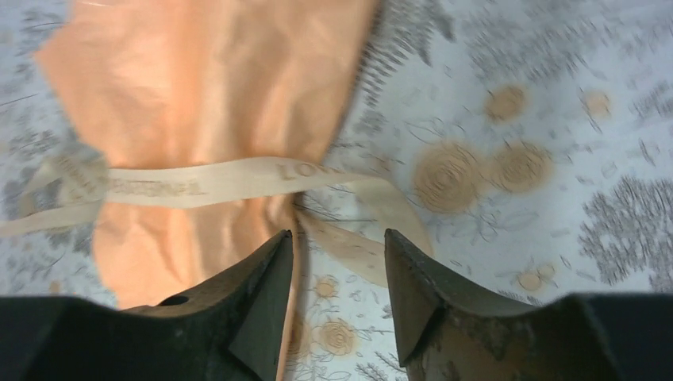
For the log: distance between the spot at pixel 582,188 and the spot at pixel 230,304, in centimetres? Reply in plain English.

distance from the spot at pixel 582,188 to the spot at pixel 230,304 is roughly 19.8 cm

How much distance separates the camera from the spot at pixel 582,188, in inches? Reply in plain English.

The spot at pixel 582,188 lies at roughly 7.4 in from the camera.

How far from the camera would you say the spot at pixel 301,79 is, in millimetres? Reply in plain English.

The spot at pixel 301,79 lies at roughly 197 mm from the camera.

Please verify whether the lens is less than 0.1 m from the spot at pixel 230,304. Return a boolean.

true

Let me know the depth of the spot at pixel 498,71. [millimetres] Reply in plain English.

The depth of the spot at pixel 498,71 is 201 mm.

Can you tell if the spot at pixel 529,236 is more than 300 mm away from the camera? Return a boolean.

false

